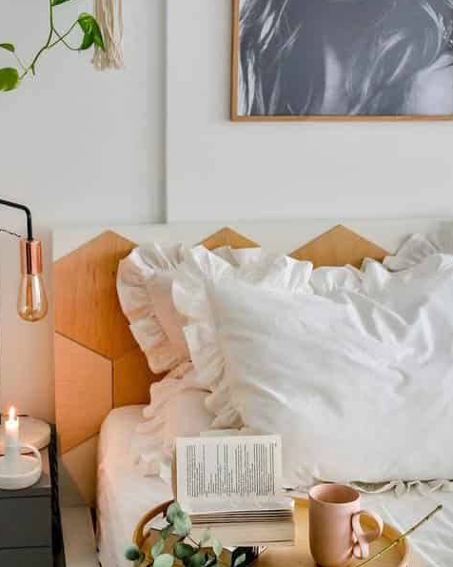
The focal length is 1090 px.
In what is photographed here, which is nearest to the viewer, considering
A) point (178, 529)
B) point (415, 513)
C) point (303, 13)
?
point (178, 529)

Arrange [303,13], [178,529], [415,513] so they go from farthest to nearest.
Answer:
[303,13], [415,513], [178,529]

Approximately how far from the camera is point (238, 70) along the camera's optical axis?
8.01 feet

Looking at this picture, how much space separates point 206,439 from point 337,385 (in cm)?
39

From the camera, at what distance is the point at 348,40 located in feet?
8.12

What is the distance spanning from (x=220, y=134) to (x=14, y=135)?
464 millimetres

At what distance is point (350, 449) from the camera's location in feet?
6.81

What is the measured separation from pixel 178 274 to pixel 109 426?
379 mm

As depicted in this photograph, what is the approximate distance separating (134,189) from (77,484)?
69 cm

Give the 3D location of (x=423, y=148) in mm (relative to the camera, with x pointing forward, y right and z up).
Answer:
(2585, 463, 319)

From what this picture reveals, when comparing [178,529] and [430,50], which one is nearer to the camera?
[178,529]

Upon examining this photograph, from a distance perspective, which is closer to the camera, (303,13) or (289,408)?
(289,408)

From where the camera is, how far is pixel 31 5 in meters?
2.34

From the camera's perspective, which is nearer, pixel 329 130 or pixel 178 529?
pixel 178 529

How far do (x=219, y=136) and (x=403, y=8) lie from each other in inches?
20.1

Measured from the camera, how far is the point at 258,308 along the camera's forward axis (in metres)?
2.15

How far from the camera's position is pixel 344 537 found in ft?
5.56

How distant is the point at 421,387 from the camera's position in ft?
7.00

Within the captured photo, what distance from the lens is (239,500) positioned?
1793 millimetres

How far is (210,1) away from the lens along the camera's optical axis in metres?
2.41

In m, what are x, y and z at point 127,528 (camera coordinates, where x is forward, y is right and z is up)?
(1.93, -0.18, -0.43)

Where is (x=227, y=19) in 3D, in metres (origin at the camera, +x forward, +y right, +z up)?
(2.43, 0.00, 0.59)

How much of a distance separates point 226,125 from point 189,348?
0.55 m
